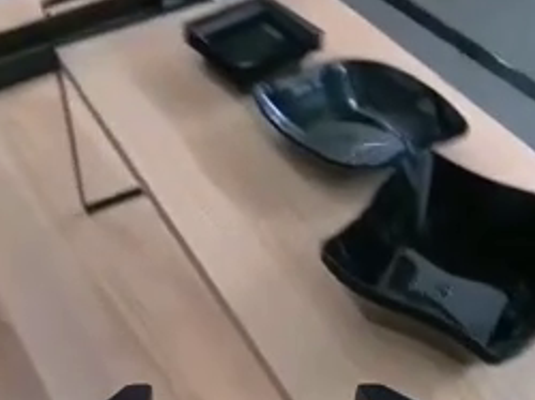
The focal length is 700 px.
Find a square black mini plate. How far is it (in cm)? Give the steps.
Position in the image: (253, 37)
Edges: (207, 61), (296, 15)
Span in pixels = √((296 − 207)² + (61 − 15)²) = 100 px
Physical span ≈ 6.4 cm
Depth = focal length × physical span ÷ span in pixels = 700 × 6.4 ÷ 100 = 44.8 cm
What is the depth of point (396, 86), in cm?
37.7
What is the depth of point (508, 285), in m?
0.304
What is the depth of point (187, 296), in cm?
51.5
